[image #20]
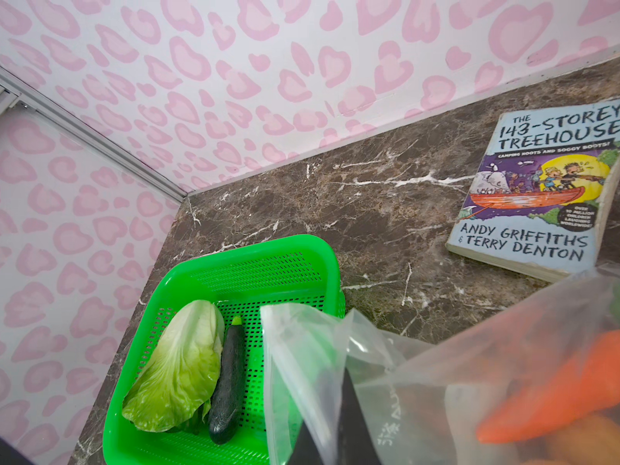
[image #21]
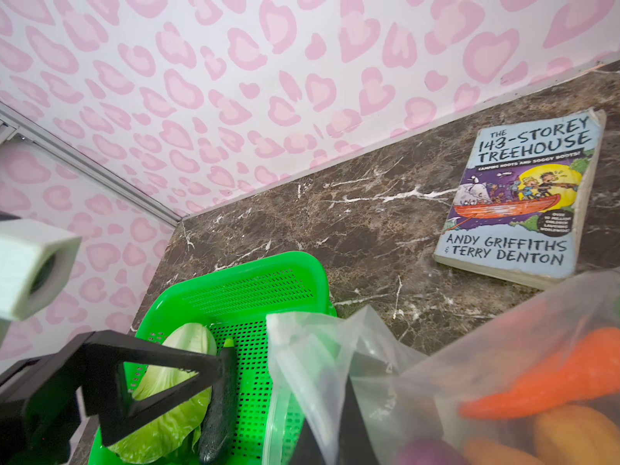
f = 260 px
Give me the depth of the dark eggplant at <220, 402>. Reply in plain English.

Around 37.3 cm.

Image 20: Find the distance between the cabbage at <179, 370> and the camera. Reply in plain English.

38.4 cm.

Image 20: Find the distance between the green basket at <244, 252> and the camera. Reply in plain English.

Approximately 39.6 cm.

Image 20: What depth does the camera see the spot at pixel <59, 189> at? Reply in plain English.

That's 67.4 cm.

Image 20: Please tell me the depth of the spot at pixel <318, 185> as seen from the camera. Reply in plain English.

51.9 cm or so.

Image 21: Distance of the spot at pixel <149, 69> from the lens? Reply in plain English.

Looks like 50.3 cm.

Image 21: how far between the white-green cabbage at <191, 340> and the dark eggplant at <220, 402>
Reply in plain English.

Approximately 10.3 cm.

